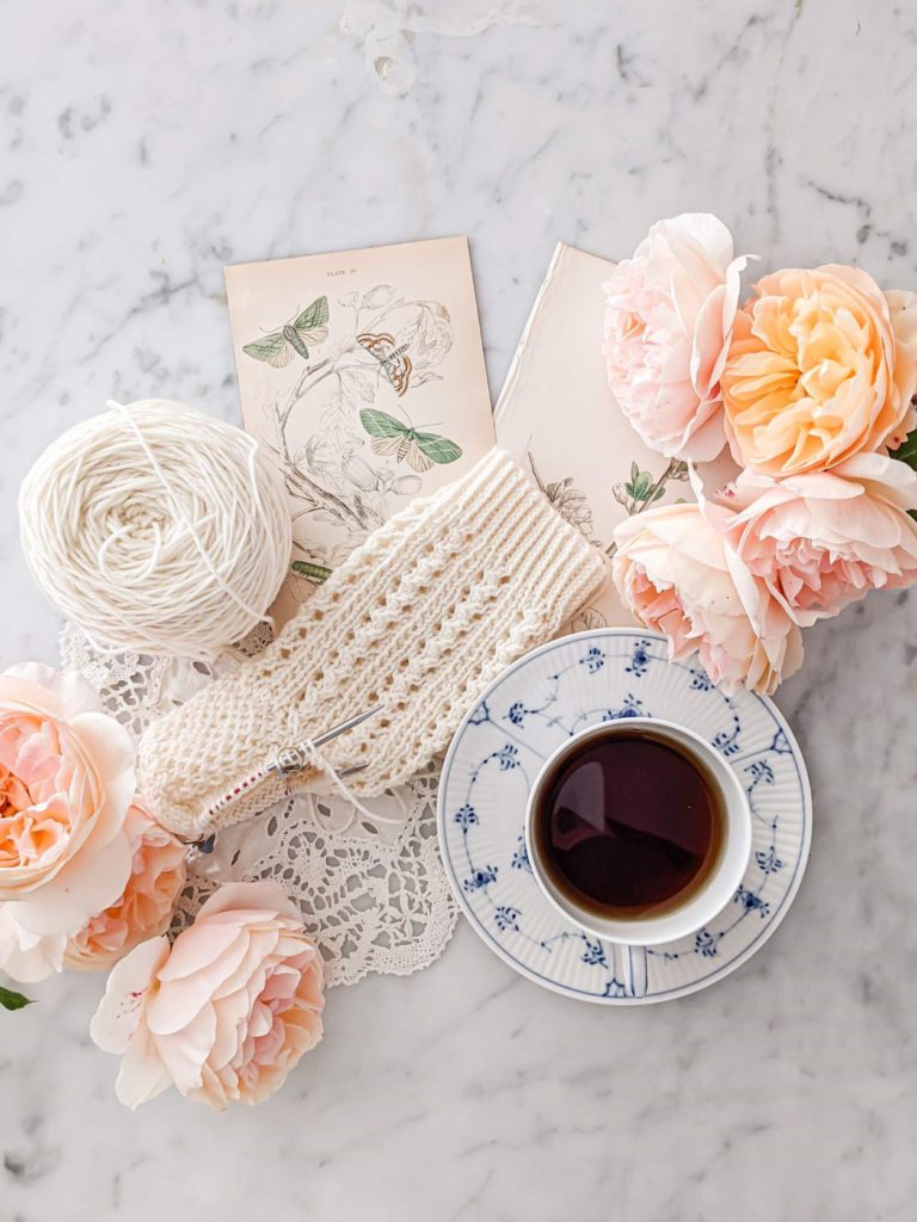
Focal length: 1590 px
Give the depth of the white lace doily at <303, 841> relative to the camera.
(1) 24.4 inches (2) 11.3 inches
1
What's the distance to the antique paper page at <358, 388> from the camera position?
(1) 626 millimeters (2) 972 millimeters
1
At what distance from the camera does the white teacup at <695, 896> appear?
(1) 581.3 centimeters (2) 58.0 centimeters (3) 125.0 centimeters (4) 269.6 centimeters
2
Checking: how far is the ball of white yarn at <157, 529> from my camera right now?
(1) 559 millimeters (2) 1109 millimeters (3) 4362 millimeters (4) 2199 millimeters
1
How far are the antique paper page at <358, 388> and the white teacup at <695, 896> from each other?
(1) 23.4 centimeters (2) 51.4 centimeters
1
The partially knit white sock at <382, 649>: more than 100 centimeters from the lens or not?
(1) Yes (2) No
2
